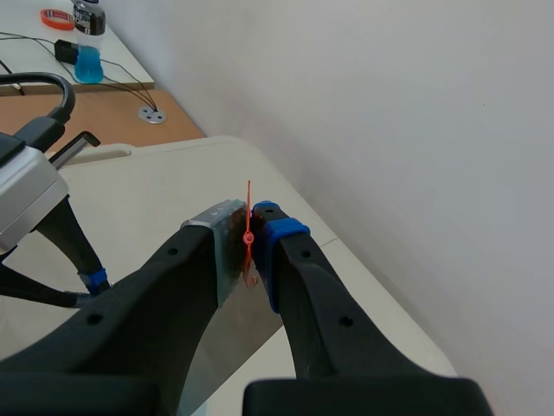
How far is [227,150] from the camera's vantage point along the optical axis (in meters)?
0.587

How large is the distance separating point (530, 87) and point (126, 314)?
0.523m

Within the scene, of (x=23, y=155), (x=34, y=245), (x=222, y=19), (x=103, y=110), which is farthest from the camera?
(x=103, y=110)

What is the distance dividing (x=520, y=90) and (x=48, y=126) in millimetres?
509

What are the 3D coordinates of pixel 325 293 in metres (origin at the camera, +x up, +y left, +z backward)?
(-0.019, -0.009, -0.073)

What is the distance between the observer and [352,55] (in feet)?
1.879

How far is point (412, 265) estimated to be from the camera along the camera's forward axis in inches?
24.11

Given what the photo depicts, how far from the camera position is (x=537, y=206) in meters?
0.454

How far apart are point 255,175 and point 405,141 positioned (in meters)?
0.253

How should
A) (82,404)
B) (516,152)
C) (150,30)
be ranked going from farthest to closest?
1. (150,30)
2. (516,152)
3. (82,404)

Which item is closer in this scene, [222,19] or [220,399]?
[220,399]

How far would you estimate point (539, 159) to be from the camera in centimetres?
43.7

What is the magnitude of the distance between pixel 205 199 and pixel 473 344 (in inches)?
19.96

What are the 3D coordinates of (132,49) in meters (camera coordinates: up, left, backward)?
(0.505, 0.484, -1.084)

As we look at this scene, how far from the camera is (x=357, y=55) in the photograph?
56.6 cm

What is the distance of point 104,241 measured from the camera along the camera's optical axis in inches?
15.40

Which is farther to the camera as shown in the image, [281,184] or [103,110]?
[103,110]

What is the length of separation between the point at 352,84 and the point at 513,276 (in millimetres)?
399

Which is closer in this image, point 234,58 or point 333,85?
point 333,85

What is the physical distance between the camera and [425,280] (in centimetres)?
60.1

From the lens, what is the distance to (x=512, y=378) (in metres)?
0.540

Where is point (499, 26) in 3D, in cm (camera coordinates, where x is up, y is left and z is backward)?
(22.8, -27.4, -42.4)

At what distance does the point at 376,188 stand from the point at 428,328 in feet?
0.914
